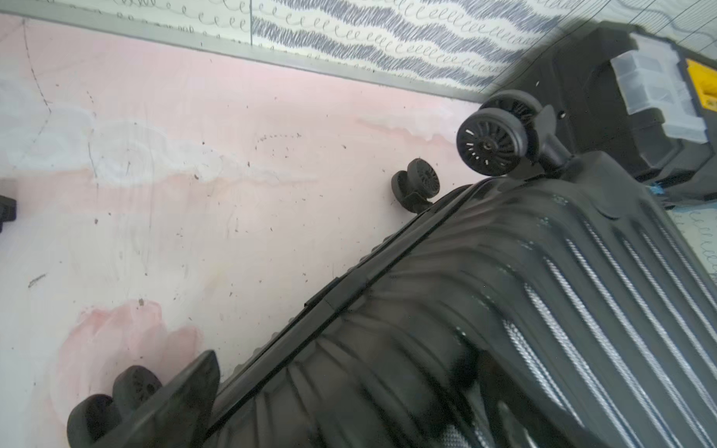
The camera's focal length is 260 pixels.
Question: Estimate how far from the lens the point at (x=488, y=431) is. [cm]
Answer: 8.6 centimetres

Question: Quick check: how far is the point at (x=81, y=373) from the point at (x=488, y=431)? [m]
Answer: 0.314 metres

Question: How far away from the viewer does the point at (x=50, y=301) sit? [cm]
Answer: 21.9 centimetres

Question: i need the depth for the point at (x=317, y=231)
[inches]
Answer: 12.3 inches

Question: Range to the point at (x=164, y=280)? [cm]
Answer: 25.1 centimetres

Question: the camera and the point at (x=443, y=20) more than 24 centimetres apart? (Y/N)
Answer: Y

